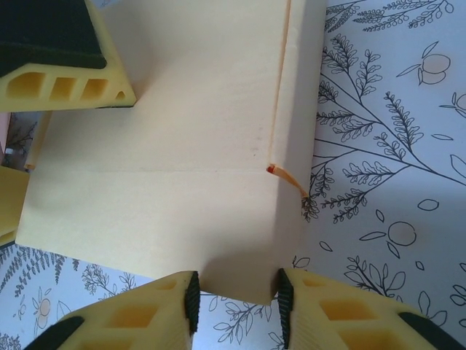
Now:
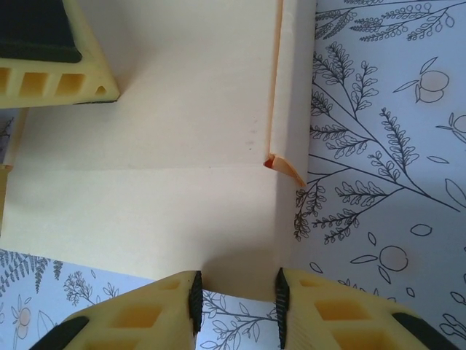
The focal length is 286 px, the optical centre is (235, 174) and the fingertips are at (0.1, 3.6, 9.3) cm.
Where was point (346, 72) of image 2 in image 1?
[351, 61]
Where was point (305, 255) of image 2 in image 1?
[314, 235]
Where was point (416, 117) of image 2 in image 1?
[420, 98]
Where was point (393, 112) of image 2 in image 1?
[397, 95]
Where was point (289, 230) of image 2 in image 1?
[296, 218]
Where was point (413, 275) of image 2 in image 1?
[421, 249]
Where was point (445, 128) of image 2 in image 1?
[448, 107]
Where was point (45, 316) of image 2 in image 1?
[64, 305]
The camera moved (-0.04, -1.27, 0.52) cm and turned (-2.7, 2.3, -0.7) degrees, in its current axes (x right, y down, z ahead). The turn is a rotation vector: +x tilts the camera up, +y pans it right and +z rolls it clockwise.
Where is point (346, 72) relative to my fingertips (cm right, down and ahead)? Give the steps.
Match in image 1: (351, 61)
Lens distortion: small
Without the rotation = (351, 61) rotated by (2.7, -2.3, 0.7) degrees = (341, 48)
Shift in y = 48 - 72 = -24 px
Pixels from centre = 48 - 174 = -126 px
Depth = (focal length * move down - pixels from centre * move ahead) / shift = (286 * (-1.27) - (-126) * 0.52) / (-24) = (-363.22 - (-65.52)) / (-24) = -297.7 / (-24) = 12.4 cm
Right of the camera = (x - centre x) * depth / focal length = (346 - 235) * 12.4 / 286 = 4.8 cm
Down from the camera = (y - centre y) * depth / focal length = (72 - 174) * 12.4 / 286 = -4.4 cm
From the fingertips = (right, down, depth) - fingertips = (4.8, -4.4, 12.4) - (0.1, 3.6, 9.3) = (4.7, -8.0, 3.1) cm
If I closed now, would that point be between the fingertips? no
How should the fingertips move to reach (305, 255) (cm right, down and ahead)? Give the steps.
Match in image 1: (314, 235)
Lens distortion: small
Without the rotation = (314, 235) rotated by (2.7, -2.3, 0.7) degrees = (300, 221)
Shift in y = 221 - 255 = -34 px
Pixels from centre = 221 - 174 = 47 px
Depth = (focal length * move down - pixels from centre * move ahead) / shift = (286 * (-1.27) - 47 * 0.52) / (-34) = (-363.22 - 24.44) / (-34) = -387.66 / (-34) = 11.4 cm
Right of the camera = (x - centre x) * depth / focal length = (305 - 235) * 11.4 / 286 = 2.8 cm
Down from the camera = (y - centre y) * depth / focal length = (255 - 174) * 11.4 / 286 = 3.2 cm
From the fingertips = (right, down, depth) - fingertips = (2.8, 3.2, 11.4) - (0.1, 3.6, 9.3) = (2.7, -0.4, 2.1) cm
If I closed now, would that point be between the fingertips? no
